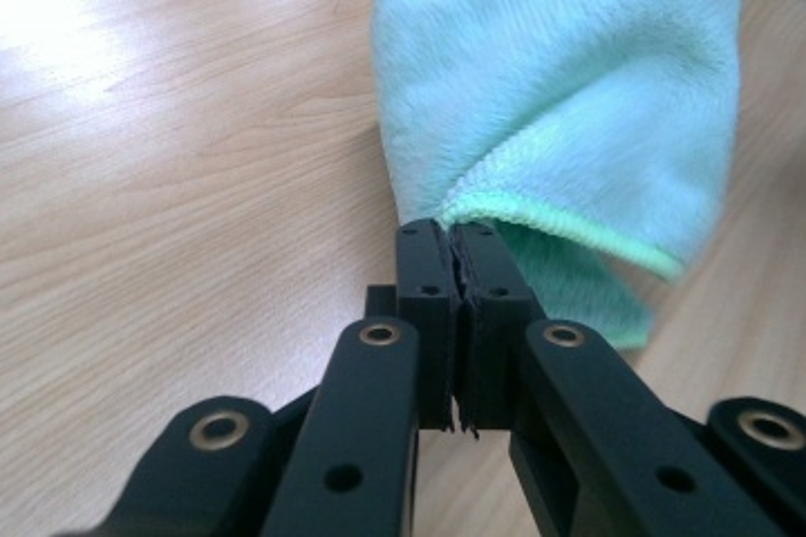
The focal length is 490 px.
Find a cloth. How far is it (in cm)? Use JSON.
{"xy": [558, 101], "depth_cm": 14.2}
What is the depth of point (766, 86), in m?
0.299
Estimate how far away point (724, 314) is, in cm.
19.2
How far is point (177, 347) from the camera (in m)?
0.151
